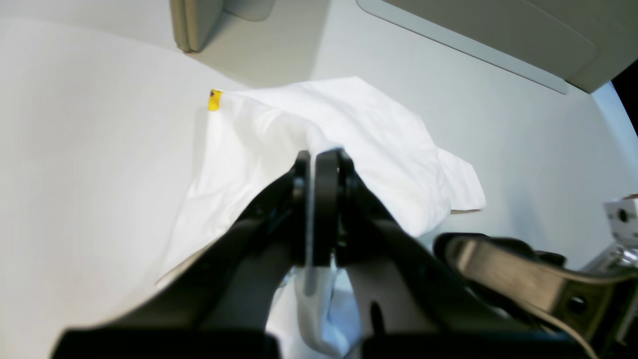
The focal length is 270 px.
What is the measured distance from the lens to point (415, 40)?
1.623 ft

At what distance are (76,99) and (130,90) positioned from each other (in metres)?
0.049

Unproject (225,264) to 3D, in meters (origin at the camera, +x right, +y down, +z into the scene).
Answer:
(-0.023, 0.019, 0.063)

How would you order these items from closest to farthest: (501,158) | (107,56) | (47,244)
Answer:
(47,244) < (107,56) < (501,158)

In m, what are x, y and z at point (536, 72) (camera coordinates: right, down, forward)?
(0.447, -0.233, 0.566)

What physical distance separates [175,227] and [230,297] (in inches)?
8.67

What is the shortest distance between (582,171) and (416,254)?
585 millimetres

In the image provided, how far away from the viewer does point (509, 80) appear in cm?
52.8

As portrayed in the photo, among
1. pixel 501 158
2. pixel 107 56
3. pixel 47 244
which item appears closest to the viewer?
pixel 47 244

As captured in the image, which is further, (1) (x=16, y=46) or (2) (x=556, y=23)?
(2) (x=556, y=23)

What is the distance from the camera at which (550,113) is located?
516 mm

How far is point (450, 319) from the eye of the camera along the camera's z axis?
0.166 ft

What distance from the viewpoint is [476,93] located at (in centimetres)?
47.6

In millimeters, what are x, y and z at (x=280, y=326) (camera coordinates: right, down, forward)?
(-37, 120, 225)

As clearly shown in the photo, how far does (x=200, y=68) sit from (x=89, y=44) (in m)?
0.119

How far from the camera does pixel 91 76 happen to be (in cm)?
28.7

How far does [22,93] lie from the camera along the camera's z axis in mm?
257

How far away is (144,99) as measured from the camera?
29.3cm

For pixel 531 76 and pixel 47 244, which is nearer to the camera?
pixel 47 244

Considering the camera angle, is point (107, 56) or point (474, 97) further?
point (474, 97)

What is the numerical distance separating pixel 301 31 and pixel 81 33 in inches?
10.82

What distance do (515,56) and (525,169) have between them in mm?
290

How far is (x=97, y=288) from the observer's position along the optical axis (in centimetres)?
21.3
